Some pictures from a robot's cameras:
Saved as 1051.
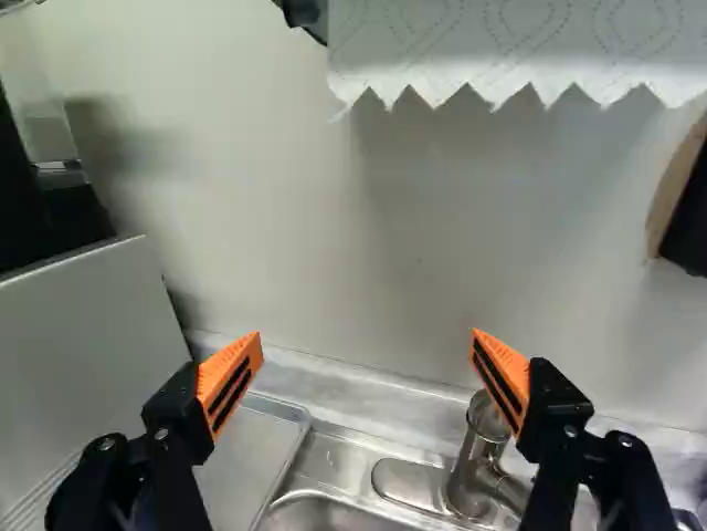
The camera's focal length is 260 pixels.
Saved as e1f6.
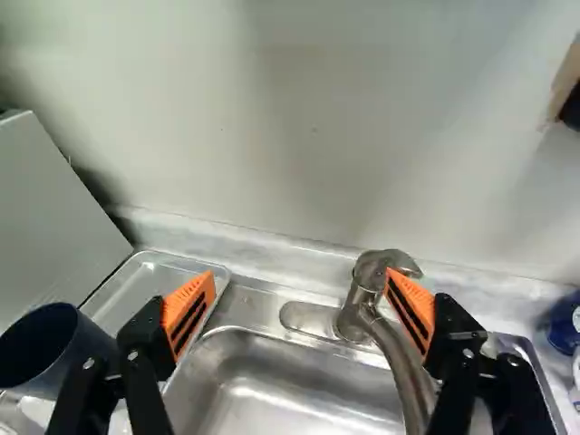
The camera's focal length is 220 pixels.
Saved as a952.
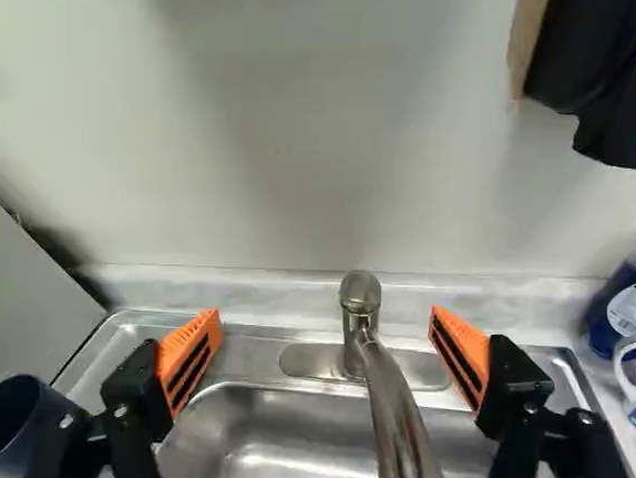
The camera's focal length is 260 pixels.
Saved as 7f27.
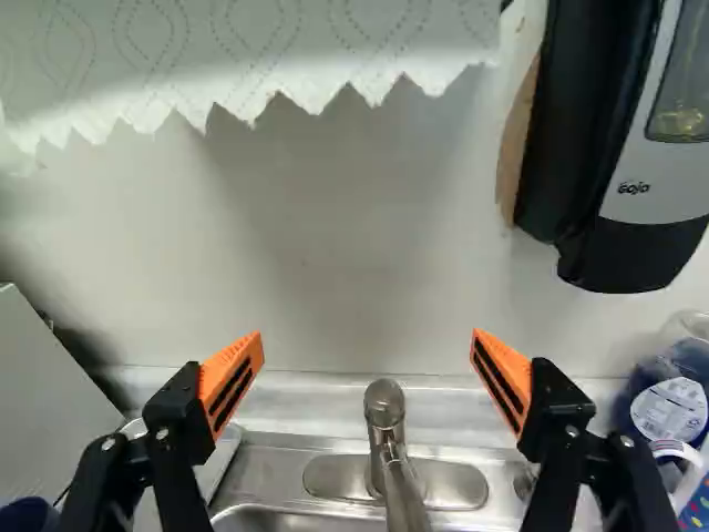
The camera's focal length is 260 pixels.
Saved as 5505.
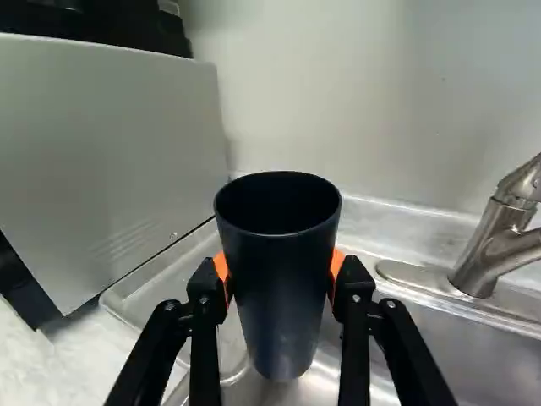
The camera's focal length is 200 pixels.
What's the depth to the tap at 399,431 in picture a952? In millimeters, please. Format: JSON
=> {"result_mm": 167}
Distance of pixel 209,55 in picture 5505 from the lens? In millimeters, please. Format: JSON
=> {"result_mm": 439}
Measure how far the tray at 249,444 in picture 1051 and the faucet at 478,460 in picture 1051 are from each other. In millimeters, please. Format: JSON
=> {"result_mm": 351}
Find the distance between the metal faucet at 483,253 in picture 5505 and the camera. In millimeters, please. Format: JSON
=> {"result_mm": 266}
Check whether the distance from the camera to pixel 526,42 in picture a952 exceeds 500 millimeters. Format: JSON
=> {"result": false}
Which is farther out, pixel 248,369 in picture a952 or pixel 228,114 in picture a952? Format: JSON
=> {"result": "pixel 248,369 in picture a952"}
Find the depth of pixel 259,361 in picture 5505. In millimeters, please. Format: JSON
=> {"result_mm": 165}
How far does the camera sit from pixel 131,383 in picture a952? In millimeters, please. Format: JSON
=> {"result_mm": 106}
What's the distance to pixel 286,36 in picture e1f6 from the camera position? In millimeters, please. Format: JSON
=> {"result_mm": 220}
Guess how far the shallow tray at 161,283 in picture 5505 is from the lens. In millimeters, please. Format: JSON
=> {"result_mm": 328}
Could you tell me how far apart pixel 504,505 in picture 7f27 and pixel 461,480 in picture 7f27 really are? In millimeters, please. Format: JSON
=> {"result_mm": 57}
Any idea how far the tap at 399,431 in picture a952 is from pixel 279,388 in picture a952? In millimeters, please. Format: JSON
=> {"result_mm": 269}
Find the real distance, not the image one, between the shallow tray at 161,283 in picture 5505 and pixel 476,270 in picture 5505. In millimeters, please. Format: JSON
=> {"result_mm": 475}
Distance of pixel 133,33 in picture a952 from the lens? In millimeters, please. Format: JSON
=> {"result_mm": 264}
